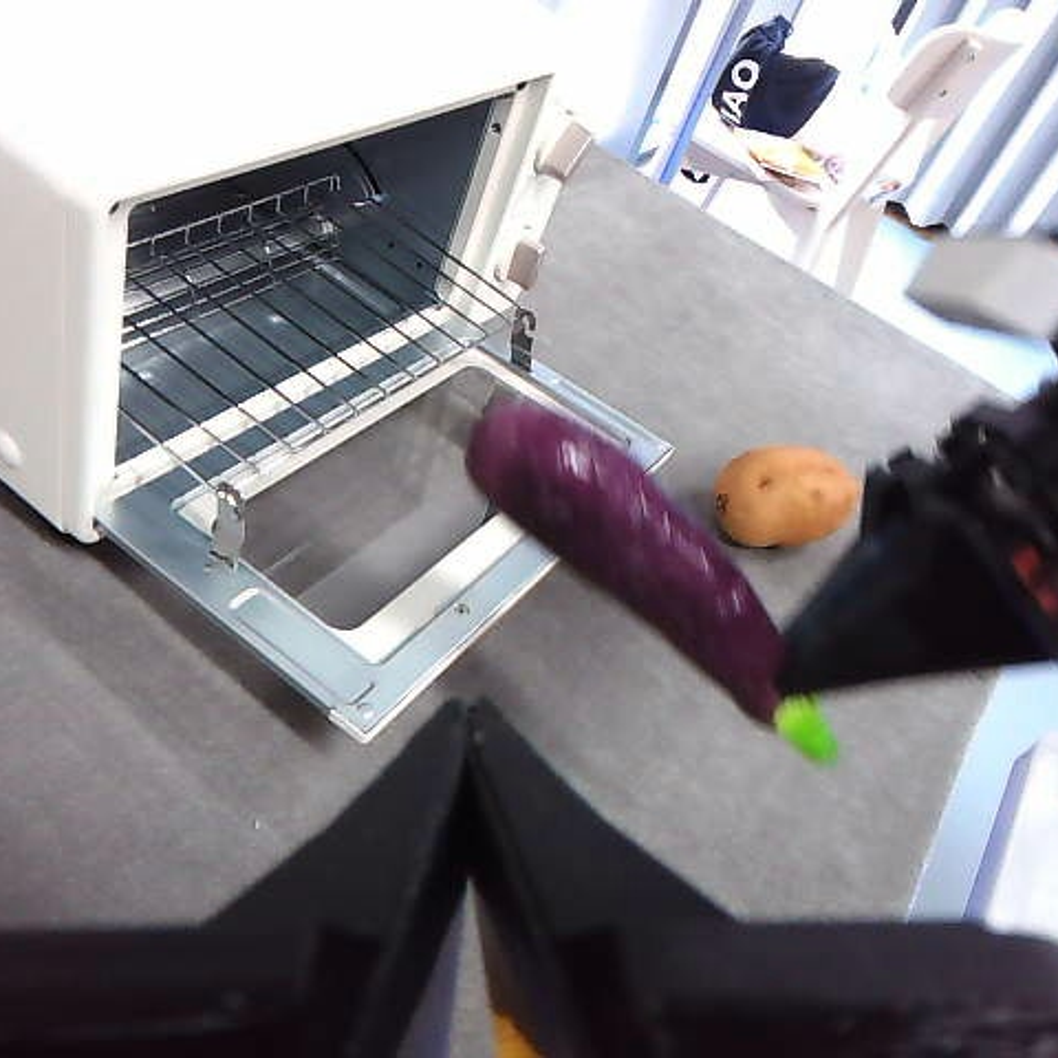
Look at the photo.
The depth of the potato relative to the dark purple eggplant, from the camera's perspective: farther.
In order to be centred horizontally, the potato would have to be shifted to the left.
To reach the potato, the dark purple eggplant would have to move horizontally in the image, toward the right.
